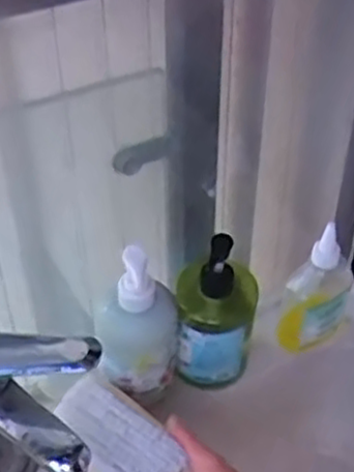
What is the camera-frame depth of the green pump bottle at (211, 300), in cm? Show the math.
Edges: (216, 233), (216, 386)
Actual size parallel to the image plane ~ 14.1 cm
Apparent size = 386 - 233 = 153 px
Focal length ~ 780 px
Depth = focal length * actual size / apparent size = 780 * 14.1 / 153 = 71.9 cm
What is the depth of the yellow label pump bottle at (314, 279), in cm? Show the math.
Edges: (333, 221), (298, 352)
Actual size parallel to the image plane ~ 13.3 cm
Apparent size = sqrt((333 - 298)**2 + (352 - 221)**2) = 136 px
Depth = focal length * actual size / apparent size = 780 * 13.3 / 136 = 76.3 cm
